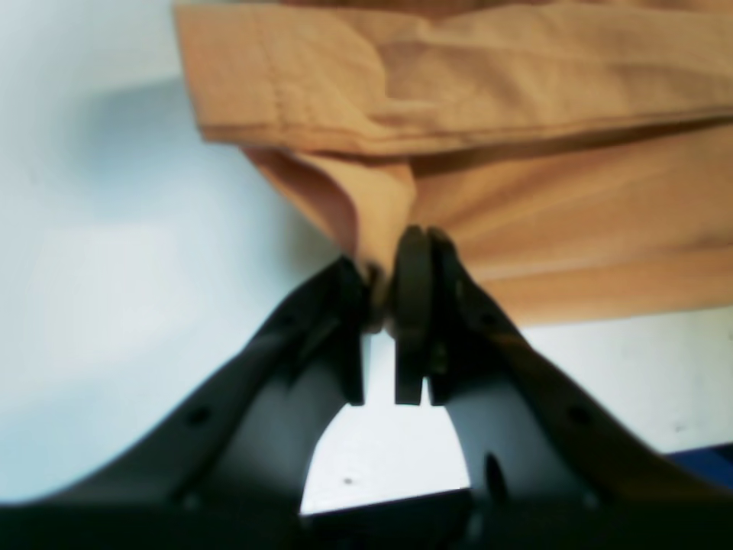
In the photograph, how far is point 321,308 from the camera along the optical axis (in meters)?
0.090

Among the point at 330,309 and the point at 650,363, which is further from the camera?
the point at 650,363

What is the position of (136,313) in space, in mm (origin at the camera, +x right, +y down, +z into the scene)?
(-62, 11, 117)

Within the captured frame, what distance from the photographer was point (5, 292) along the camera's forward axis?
0.115 meters

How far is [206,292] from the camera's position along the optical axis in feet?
0.383

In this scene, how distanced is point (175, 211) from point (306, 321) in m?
0.055

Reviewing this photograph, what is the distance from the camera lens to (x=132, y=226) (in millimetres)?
114

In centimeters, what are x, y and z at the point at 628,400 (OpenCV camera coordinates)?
(8.6, 4.1, 12.9)

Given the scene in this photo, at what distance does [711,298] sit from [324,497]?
14.0 centimetres

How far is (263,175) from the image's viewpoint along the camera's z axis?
0.356ft

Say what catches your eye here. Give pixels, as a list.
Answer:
- T-shirt (386,206)

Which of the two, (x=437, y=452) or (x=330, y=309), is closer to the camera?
(x=330, y=309)

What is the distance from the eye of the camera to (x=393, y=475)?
12.7 cm

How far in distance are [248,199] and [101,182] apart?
3.7 centimetres

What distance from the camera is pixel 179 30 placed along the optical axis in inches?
4.26

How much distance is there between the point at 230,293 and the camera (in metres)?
0.117

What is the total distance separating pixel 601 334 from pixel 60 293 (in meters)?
0.157
